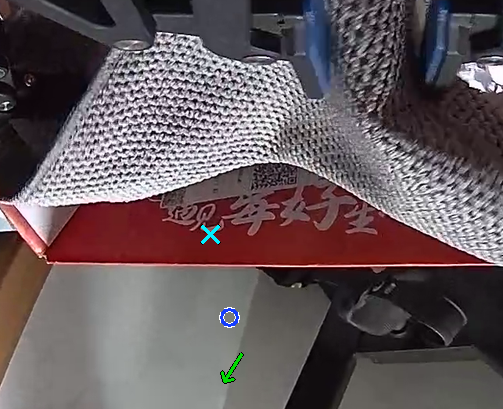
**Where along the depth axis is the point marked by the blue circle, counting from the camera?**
approx. 1128 millimeters

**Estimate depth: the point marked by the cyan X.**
approx. 278 millimeters

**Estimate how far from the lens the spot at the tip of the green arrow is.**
approx. 1091 millimeters

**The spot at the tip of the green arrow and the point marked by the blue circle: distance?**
approx. 123 millimeters

